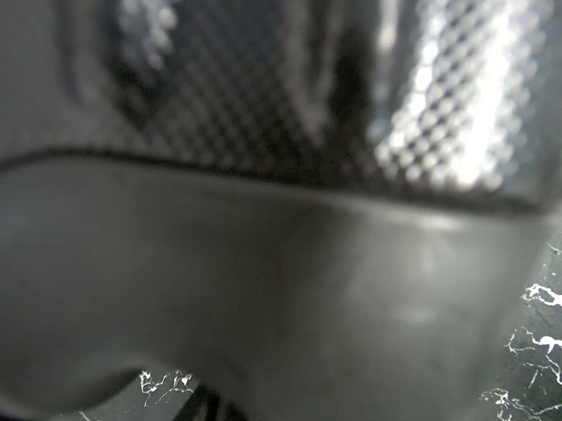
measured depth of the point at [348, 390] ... 2.0 inches
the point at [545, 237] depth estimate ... 8.2 inches
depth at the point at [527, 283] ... 8.4 inches
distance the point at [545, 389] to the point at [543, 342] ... 1.5 inches
